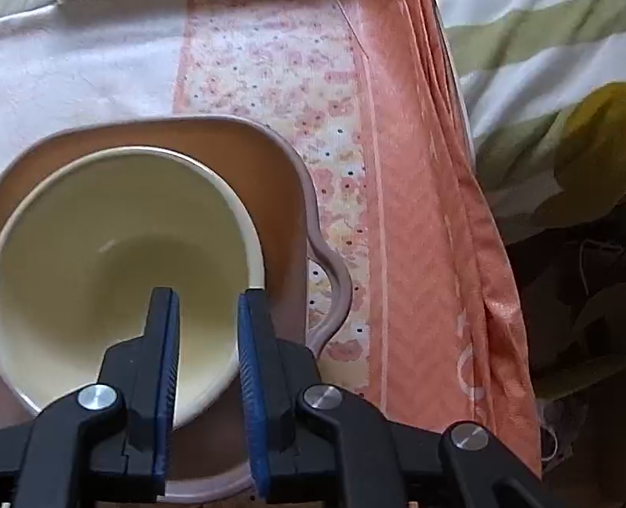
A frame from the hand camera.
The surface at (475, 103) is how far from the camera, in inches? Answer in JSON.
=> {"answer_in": 17.8}
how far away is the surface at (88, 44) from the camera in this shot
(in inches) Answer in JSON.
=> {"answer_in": 11.2}
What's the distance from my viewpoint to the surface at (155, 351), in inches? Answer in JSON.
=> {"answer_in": 3.6}
